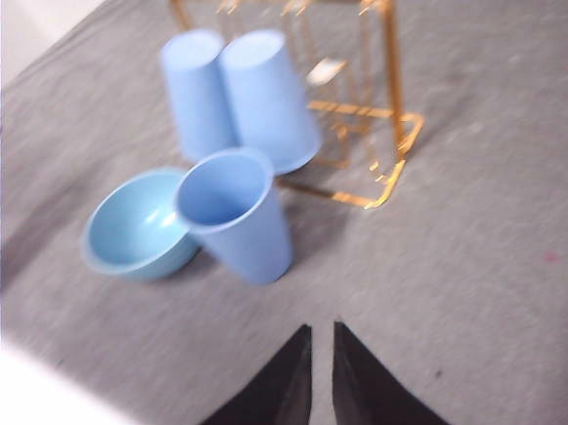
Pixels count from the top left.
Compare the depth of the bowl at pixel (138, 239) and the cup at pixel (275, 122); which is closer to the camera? the cup
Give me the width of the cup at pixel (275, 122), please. 6.9cm
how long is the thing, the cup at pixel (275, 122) 12.6cm
